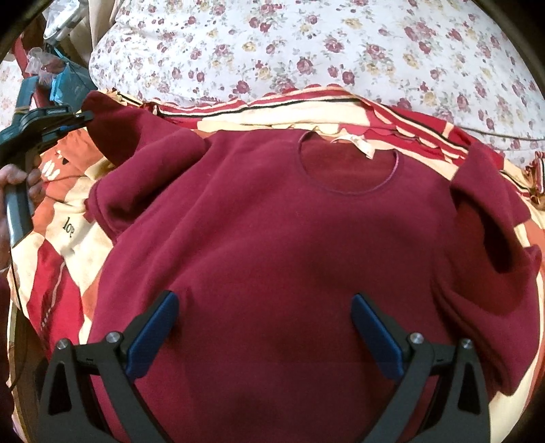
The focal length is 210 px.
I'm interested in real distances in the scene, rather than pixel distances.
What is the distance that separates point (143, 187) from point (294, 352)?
18.6 cm

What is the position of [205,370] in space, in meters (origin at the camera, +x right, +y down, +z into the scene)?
(-0.032, 0.076, 0.094)

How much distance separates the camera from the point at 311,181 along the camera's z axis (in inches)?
6.61

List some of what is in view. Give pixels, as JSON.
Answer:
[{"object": "blanket", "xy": [68, 245]}]

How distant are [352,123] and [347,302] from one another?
235mm

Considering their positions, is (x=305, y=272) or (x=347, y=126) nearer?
(x=305, y=272)

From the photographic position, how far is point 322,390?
83 millimetres

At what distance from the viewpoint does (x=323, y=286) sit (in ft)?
0.385

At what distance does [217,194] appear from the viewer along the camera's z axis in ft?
0.533

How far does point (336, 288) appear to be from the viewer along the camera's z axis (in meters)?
0.116

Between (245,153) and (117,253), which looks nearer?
(117,253)

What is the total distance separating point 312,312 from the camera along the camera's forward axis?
4.30 inches

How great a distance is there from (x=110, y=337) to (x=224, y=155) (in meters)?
0.192

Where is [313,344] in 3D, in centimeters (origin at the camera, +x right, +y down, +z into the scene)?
(2.7, 6.0, 9.9)

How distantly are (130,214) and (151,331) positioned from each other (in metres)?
0.132

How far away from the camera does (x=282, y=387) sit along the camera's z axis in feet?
0.283

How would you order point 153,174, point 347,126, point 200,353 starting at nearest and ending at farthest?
point 200,353, point 153,174, point 347,126

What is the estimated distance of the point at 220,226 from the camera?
0.147m
